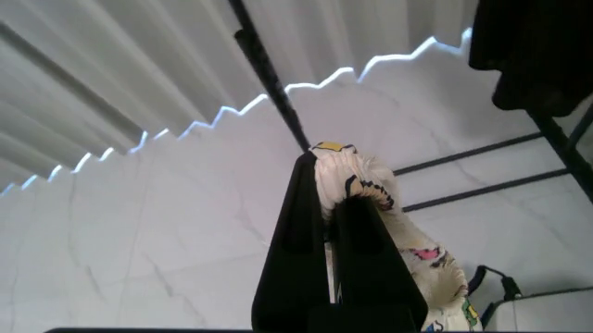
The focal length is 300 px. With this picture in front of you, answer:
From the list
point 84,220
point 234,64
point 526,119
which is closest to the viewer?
point 526,119

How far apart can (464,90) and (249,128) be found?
0.89 metres

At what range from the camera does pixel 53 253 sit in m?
1.40

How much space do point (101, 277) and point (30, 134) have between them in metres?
0.81

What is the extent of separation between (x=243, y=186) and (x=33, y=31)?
0.91 metres

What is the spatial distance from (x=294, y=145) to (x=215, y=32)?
20.48 inches

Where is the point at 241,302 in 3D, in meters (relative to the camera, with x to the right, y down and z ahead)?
(-0.175, 0.455, 1.014)

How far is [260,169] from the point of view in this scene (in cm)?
125.6

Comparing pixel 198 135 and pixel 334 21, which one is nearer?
pixel 334 21

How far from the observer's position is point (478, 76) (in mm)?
1134

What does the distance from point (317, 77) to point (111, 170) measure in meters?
1.14

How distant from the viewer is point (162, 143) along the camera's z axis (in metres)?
1.52

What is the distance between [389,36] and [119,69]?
1.09 metres

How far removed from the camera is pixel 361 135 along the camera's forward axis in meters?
1.18

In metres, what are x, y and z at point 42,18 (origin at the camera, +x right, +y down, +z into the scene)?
(-0.837, -0.498, 0.995)

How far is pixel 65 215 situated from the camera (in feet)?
4.89

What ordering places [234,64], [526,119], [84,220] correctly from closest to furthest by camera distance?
[526,119]
[234,64]
[84,220]

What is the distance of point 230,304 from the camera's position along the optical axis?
3.359ft

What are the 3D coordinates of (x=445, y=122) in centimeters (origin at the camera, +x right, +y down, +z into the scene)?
(55.2, -16.5, 108.7)

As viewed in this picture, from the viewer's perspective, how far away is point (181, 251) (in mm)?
1185

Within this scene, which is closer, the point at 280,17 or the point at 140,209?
the point at 280,17

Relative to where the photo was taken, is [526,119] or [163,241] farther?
[163,241]

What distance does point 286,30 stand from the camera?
1.13 meters
